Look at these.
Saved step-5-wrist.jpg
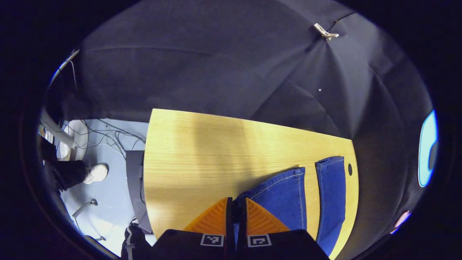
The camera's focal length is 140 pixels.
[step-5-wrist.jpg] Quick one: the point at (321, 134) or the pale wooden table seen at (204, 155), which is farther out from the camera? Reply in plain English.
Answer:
The point at (321, 134).
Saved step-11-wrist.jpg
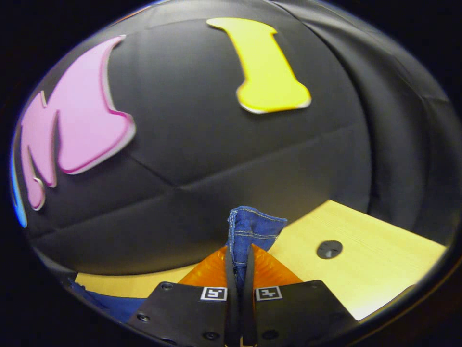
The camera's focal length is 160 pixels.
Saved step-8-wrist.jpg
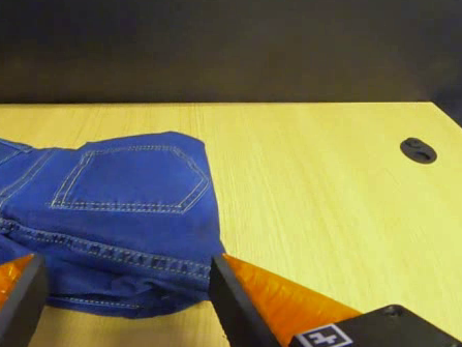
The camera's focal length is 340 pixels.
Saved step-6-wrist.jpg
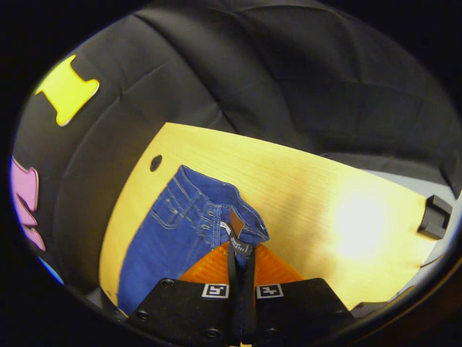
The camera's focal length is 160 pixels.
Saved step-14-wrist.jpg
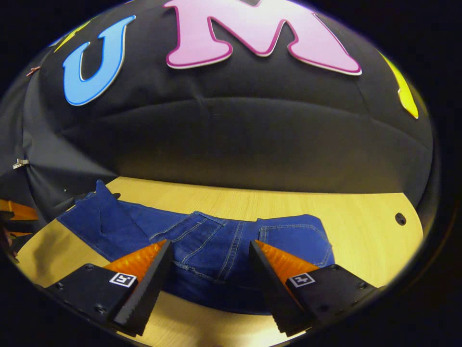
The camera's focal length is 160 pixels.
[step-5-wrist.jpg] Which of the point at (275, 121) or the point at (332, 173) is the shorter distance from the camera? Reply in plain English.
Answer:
The point at (332, 173) is nearer.
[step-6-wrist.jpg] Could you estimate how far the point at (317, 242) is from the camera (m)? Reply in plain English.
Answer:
Around 0.146 metres.
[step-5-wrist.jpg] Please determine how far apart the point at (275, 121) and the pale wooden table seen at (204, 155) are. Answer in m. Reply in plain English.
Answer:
Estimated: 0.479 metres.
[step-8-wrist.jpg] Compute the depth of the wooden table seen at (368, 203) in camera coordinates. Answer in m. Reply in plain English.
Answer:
Roughly 0.317 metres.
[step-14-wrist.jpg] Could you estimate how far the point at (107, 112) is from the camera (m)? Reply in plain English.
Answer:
Approximately 0.266 metres.
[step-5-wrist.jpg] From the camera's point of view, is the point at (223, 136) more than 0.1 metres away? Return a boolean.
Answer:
true
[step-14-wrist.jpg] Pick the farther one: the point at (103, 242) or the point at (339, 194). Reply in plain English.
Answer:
The point at (339, 194), by depth.
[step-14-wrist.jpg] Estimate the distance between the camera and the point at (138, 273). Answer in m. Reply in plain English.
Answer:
Estimated at 0.070 metres.
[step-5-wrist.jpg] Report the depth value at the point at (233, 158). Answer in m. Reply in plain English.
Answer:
The depth is 0.206 metres.
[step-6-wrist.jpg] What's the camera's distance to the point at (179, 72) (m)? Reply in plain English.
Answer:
Around 0.429 metres.
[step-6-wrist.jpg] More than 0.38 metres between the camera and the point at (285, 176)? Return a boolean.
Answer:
false
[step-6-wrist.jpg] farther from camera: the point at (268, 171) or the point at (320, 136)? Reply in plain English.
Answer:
The point at (320, 136) is the more distant one.
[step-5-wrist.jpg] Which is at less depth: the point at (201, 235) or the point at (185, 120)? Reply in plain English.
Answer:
The nearer one is the point at (201, 235).
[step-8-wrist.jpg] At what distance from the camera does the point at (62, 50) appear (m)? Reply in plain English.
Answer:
0.326 metres or so.
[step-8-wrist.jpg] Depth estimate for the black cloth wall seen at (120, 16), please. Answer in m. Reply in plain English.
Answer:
Approximately 0.304 metres.
